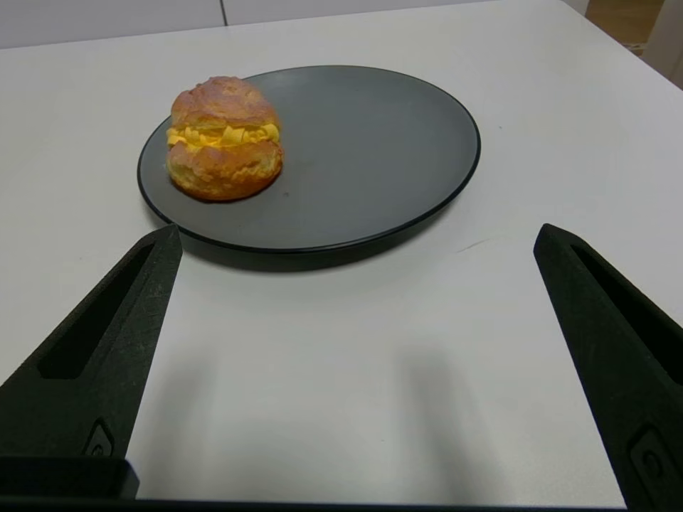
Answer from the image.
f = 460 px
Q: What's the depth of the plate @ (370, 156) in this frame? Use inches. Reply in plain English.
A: The plate @ (370, 156) lies at roughly 13.0 inches from the camera.
